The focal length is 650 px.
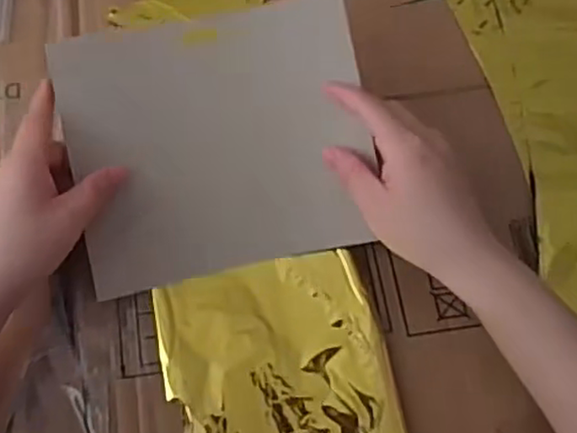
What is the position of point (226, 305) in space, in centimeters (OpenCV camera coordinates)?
(-4.1, 5.5, 42.0)

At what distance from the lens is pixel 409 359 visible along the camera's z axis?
0.434m

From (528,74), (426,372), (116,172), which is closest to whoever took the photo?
(116,172)

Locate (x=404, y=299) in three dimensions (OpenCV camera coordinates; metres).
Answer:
(0.074, 0.052, 0.441)

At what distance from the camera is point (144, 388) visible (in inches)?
15.99

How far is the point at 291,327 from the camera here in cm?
42.1

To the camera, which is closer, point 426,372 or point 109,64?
point 109,64

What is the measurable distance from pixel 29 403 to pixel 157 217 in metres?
0.135

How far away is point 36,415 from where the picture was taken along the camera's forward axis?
393 mm

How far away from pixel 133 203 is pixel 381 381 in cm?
19.0

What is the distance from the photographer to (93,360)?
1.332ft

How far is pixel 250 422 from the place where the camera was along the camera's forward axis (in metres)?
0.407

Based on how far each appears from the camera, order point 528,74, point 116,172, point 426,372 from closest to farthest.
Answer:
point 116,172 → point 426,372 → point 528,74

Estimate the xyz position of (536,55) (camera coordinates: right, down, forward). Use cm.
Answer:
(18.8, -12.4, 50.5)

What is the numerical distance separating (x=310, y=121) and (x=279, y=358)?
15.3 cm

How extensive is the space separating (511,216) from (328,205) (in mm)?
130

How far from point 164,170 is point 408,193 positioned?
0.154 meters

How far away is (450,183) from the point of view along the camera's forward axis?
37.7cm

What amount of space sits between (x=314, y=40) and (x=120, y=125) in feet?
0.452

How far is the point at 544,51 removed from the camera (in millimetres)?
506

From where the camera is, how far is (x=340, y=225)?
1.454 ft

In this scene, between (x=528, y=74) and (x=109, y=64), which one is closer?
(x=109, y=64)
